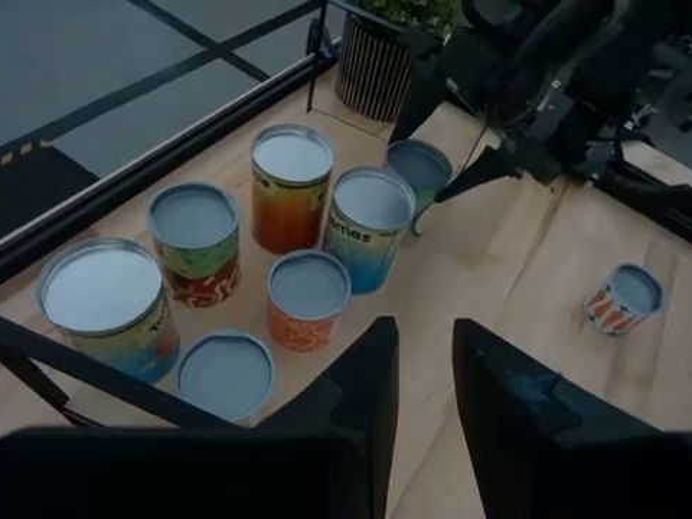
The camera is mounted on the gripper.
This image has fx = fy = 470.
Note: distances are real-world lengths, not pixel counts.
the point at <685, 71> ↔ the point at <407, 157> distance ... 113.2 in
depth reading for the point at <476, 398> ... 3.4 in
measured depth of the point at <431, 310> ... 19.4 in
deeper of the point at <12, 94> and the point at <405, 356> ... the point at <12, 94>
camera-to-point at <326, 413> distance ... 2.5 in
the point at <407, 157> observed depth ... 17.8 in
